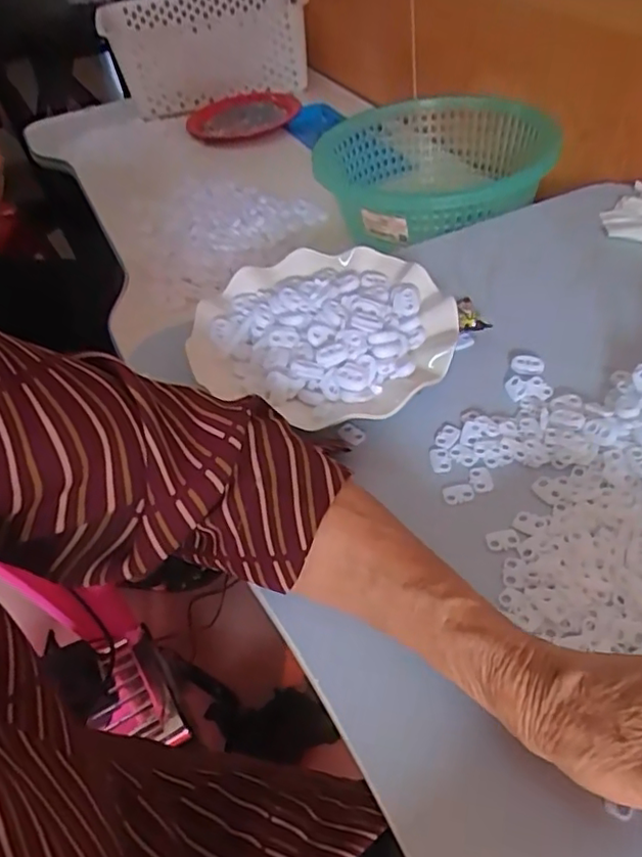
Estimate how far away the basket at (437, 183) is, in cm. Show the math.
Edges: (334, 198), (557, 123)
True size: about 24.2 cm
Size in the image = sqrt((557 - 334)^2 + (198 - 123)^2) = 235 px
Focal length: about 620 px
Distance = focal length * true size / size in the image = 620 * 24.2 / 235 = 63.8 cm
